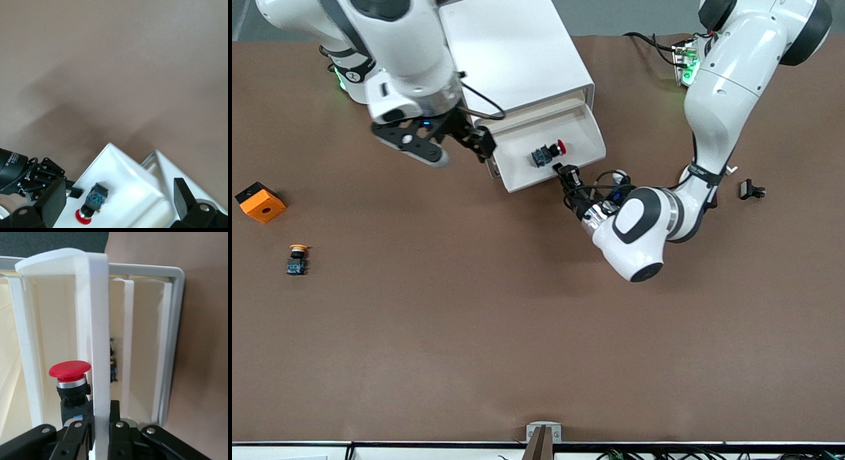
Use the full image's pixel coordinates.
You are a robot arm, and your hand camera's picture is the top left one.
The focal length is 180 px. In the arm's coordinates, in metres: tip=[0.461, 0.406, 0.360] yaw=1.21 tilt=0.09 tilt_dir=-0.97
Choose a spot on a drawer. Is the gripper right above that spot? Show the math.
Drawer: pixel (121, 166)
Where the gripper would land: (132, 111)
Error right in the picture ≈ -0.022 m
Error up in the picture ≈ -0.099 m
Picture right, in the arm's axes = (cos(yaw), sin(yaw)) = (cos(1.21), sin(1.21)) = (0.353, 0.936)
Picture up, in the arm's axes = (-sin(yaw), cos(yaw)) = (-0.936, 0.353)
Move = error right × picture right + error up × picture up = -0.022 × (0.353, 0.936) + (-0.099) × (-0.936, 0.353) = (0.085, -0.056) m
New position = tip + move = (0.461, 0.406) + (0.085, -0.056) = (0.546, 0.350) m
Distance to move = √(0.085² + (-0.056)²) = 0.102 m
Lined up (within 0.02 m)? 0.102 ≥ 0.02, so no
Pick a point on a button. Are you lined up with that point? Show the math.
Button: pixel (92, 201)
Where the gripper would land: (132, 111)
Error right in the picture ≈ -0.083 m
Error up in the picture ≈ -0.169 m
Picture right, in the arm's axes = (cos(yaw), sin(yaw)) = (cos(1.21), sin(1.21)) = (0.353, 0.936)
Picture up, in the arm's axes = (-sin(yaw), cos(yaw)) = (-0.936, 0.353)
Move = error right × picture right + error up × picture up = -0.083 × (0.353, 0.936) + (-0.169) × (-0.936, 0.353) = (0.129, -0.137) m
New position = tip + move = (0.461, 0.406) + (0.129, -0.137) = (0.590, 0.269) m
Distance to move = √(0.129² + (-0.137)²) = 0.188 m
Lined up (within 0.02 m)? 0.188 ≥ 0.02, so no
